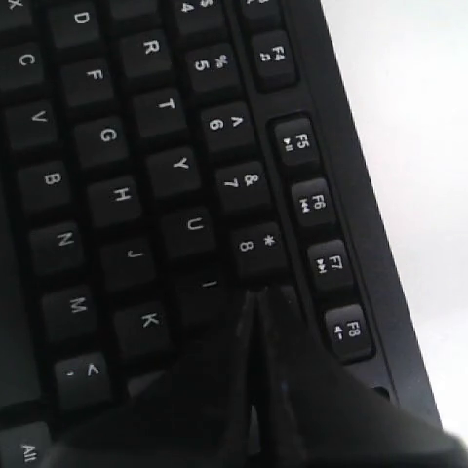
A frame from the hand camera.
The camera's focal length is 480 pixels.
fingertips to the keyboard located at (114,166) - 3 inches
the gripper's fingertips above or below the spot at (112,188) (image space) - below
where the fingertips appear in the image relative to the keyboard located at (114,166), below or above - below
